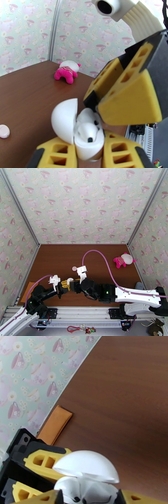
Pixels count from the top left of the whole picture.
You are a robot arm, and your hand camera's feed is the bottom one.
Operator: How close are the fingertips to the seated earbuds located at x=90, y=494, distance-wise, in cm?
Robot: 0.5cm
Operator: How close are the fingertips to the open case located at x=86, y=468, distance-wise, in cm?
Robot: 2.0cm
